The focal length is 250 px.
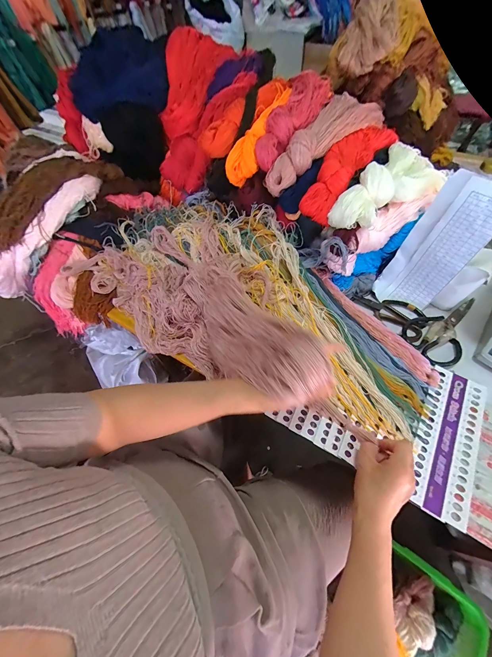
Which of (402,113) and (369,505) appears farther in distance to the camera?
(402,113)

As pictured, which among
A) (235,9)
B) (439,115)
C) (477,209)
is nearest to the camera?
(477,209)

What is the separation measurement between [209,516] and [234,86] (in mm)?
868

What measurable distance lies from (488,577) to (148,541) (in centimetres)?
92.6

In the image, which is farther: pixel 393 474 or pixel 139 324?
pixel 139 324

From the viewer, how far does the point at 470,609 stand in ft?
2.158

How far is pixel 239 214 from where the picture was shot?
2.004 feet

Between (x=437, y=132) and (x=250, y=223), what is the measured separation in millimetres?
731

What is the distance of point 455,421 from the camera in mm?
426

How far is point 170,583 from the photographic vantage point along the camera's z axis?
0.247 meters

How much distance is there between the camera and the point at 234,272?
1.785 ft

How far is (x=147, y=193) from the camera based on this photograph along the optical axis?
2.288 feet

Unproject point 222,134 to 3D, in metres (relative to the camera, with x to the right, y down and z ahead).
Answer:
(-0.051, -0.426, 0.557)

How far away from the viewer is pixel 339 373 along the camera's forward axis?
0.466 m

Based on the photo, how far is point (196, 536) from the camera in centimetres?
36.7

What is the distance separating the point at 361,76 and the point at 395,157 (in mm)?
319

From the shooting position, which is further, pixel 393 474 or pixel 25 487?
pixel 393 474

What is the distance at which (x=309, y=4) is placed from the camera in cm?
163.3

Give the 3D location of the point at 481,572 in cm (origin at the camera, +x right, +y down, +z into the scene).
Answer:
(61.7, 64.0, 66.7)

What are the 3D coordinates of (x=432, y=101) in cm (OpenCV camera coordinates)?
(53.5, -65.2, 72.9)

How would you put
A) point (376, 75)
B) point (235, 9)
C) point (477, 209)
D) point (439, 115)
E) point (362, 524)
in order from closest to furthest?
point (362, 524)
point (477, 209)
point (376, 75)
point (439, 115)
point (235, 9)

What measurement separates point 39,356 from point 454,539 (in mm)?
1798

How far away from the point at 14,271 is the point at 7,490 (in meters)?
0.612
